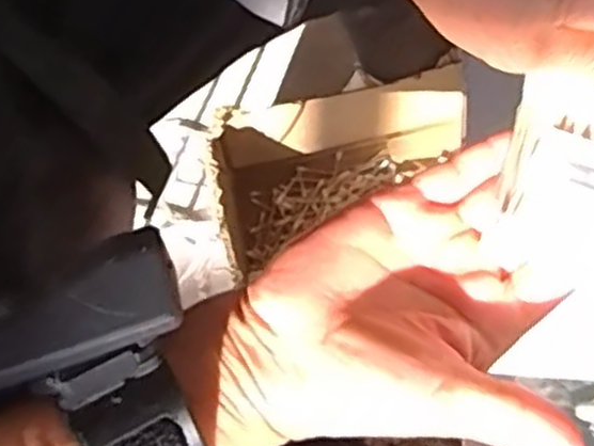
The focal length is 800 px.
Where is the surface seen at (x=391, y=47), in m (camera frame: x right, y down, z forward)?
(0.082, -0.152, 0.674)

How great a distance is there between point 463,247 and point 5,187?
191mm

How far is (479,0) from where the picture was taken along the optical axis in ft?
0.885

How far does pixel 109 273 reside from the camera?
26.5 cm

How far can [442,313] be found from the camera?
0.299 metres

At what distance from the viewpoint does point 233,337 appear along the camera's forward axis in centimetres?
28.9

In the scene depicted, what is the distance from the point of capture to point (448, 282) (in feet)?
0.997

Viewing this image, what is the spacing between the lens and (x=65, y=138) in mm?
375

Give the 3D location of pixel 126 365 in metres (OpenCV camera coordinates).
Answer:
(-0.055, 0.045, 0.276)

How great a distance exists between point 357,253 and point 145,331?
79 mm

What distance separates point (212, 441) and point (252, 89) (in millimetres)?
511

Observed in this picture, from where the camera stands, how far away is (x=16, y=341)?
0.268 meters

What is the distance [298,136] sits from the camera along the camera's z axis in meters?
0.817

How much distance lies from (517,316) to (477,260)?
0.026 m

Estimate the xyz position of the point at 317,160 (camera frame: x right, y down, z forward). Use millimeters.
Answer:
(24, -69, 876)

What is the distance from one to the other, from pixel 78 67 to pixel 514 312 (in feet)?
0.728

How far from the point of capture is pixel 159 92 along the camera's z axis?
0.427 metres

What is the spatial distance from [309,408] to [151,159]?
20.0cm
